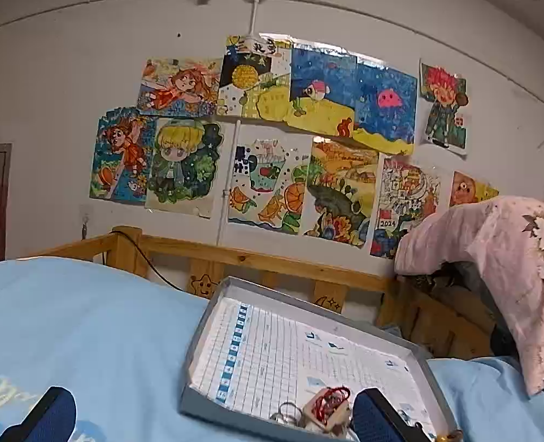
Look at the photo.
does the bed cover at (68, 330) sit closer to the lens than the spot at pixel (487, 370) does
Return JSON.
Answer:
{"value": true}
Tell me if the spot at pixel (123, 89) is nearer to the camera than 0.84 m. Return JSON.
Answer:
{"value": false}
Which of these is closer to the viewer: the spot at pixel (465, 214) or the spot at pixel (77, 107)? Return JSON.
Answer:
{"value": "spot at pixel (465, 214)"}
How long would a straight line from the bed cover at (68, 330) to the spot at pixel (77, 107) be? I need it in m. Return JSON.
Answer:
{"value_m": 1.209}
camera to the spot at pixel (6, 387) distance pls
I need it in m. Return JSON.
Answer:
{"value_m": 0.186}
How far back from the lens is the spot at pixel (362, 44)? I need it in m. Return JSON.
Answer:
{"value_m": 1.183}
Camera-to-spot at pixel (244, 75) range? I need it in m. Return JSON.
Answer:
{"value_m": 1.177}
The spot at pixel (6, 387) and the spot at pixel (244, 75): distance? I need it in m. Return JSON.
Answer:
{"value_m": 1.210}
